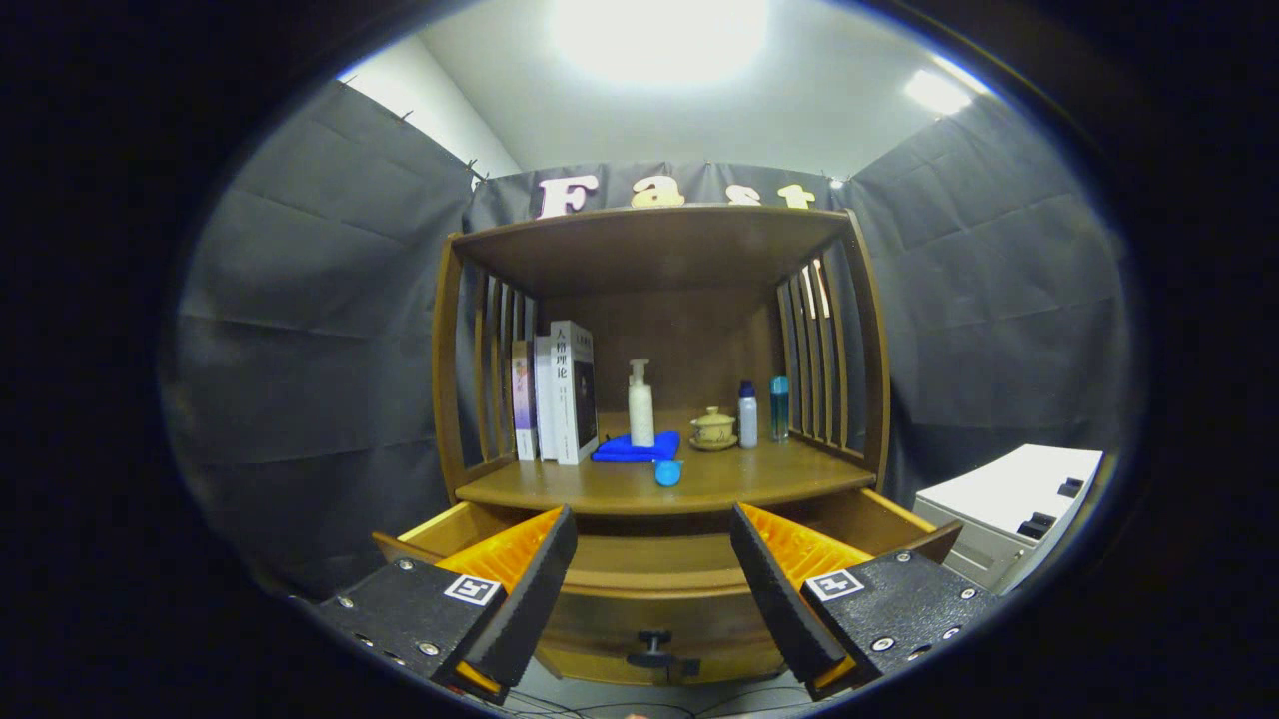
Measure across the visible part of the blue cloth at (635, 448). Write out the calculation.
Actual span ≈ 14.8 cm
Endpoints: (595, 451), (679, 445)
Apparent span = √((679 - 595)² + (451 - 445)²) = 84 px
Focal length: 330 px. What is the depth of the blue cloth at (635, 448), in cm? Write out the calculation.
Depth = focal length × actual span / apparent span = 330 × 14.8 / 84 = 58.1 cm
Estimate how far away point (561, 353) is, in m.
0.52
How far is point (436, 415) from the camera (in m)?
0.34
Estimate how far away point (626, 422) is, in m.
0.69
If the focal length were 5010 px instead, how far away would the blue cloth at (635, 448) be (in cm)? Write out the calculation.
Depth = focal length × actual span / apparent span = 5010 × 14.8 / 84 = 882.7 cm
